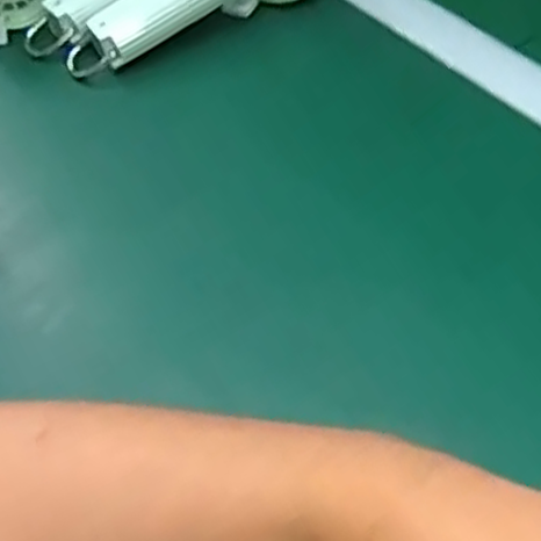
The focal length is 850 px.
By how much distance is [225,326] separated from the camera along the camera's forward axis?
0.721m

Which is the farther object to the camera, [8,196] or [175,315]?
[175,315]

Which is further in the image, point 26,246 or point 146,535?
point 26,246

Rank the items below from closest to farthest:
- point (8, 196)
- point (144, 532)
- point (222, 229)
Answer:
point (144, 532) → point (8, 196) → point (222, 229)

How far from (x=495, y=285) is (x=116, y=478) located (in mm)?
463

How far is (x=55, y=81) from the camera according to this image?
0.571 m

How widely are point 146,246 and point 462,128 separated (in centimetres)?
26.2

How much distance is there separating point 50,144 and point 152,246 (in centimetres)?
12.1

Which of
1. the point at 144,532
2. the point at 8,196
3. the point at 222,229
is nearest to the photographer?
the point at 144,532

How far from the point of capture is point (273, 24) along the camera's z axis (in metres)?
0.586

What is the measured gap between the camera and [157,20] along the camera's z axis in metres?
0.562

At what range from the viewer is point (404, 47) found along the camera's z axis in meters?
0.600

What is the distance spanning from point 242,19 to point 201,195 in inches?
5.44

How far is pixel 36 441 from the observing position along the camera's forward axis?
0.970ft

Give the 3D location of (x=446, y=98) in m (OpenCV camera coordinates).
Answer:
(0.133, -0.130, 0.630)

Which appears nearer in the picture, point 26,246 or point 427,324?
point 26,246

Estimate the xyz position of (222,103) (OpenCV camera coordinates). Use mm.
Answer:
(-36, -124, 627)

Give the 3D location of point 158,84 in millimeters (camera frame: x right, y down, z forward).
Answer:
(-76, -127, 578)

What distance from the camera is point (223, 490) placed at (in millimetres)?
289

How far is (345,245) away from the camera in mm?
717

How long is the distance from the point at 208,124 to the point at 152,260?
0.395 feet

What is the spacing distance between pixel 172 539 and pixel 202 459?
2.7 centimetres

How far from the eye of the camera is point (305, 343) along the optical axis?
28.59 inches
